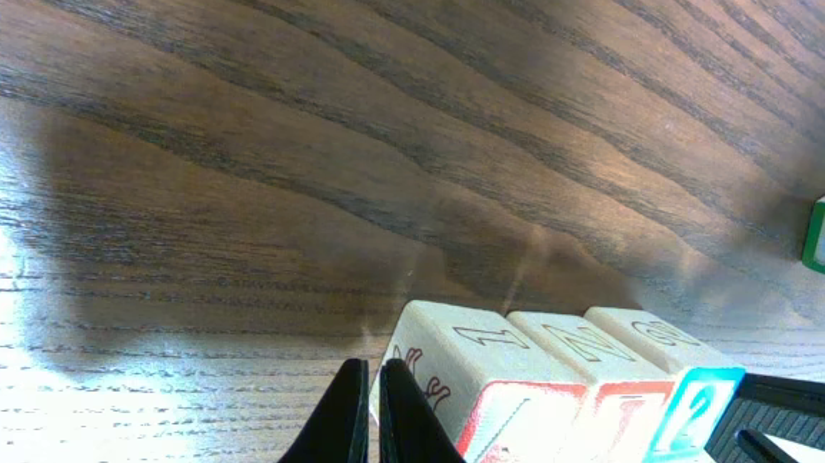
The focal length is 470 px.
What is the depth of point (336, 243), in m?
0.095
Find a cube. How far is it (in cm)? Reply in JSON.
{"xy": [629, 387], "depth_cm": 10.3}
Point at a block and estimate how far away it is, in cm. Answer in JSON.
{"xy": [502, 393], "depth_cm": 8.6}
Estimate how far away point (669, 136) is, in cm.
12.6
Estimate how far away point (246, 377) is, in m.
0.097
